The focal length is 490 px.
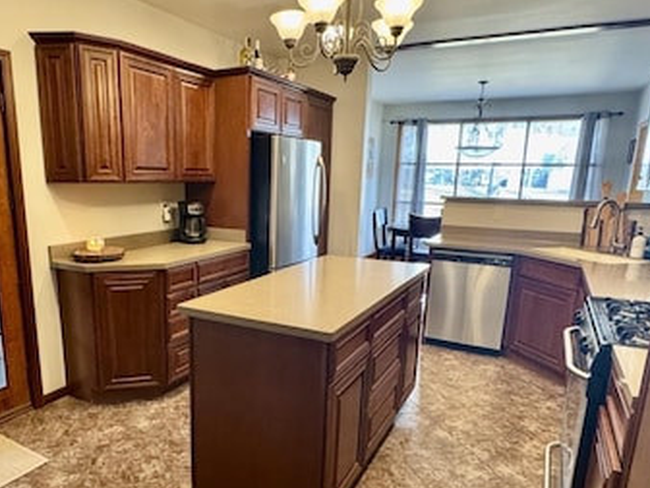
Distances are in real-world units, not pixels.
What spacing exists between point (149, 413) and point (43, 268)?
3.63 ft

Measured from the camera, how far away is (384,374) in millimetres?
2461

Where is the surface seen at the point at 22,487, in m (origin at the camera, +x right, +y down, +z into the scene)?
(-1.42, 1.13, 2.03)

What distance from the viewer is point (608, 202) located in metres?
4.06

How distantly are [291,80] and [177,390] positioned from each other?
8.56 ft

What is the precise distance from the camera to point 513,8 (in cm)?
389

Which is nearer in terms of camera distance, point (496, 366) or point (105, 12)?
point (105, 12)

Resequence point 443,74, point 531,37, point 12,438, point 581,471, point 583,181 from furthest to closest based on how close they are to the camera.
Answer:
point 583,181 > point 443,74 > point 531,37 > point 12,438 > point 581,471

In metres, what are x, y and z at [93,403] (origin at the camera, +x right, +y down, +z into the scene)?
(-1.49, 1.03, 2.91)

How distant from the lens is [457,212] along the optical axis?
15.5ft

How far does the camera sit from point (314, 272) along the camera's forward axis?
2.73 metres

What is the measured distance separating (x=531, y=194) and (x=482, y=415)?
6335 millimetres

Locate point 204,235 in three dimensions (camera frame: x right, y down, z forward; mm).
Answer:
(-988, -55, 3867)

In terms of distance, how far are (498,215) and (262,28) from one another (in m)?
2.57

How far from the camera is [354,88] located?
4.86 meters

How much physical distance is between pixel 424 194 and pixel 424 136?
0.99 meters

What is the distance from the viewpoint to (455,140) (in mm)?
8972

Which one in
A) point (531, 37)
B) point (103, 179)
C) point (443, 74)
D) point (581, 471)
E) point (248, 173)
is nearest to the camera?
point (581, 471)

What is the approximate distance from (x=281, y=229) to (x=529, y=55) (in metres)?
3.38

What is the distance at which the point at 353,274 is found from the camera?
2.70 m

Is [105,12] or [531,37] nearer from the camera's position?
[105,12]

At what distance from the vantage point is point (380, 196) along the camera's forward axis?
9350 mm

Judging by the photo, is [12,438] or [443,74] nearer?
[12,438]
